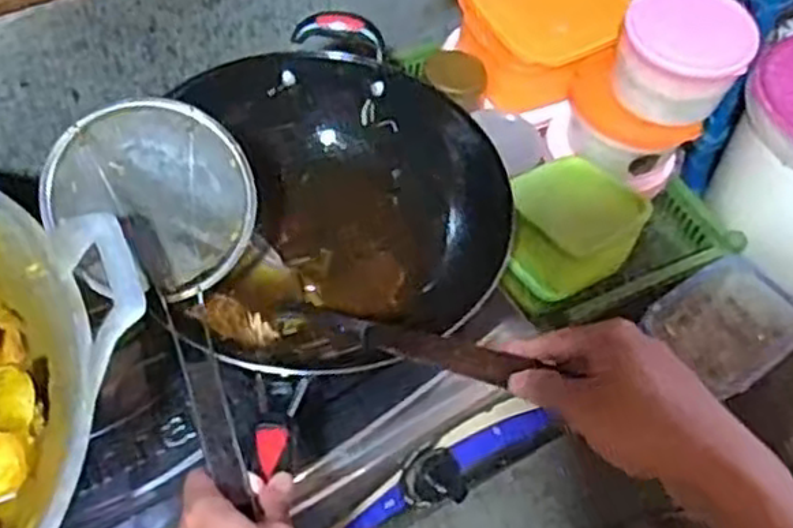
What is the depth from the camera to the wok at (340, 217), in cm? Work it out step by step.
Edge pixels: (340, 12), (340, 374)
Real size parallel to the image plane ≈ 30.0 cm
Size in pixels = 374 - 12 = 362 px
Focal length ≈ 880 px
Depth = focal length × real size / size in pixels = 880 × 30.0 / 362 = 72.9 cm
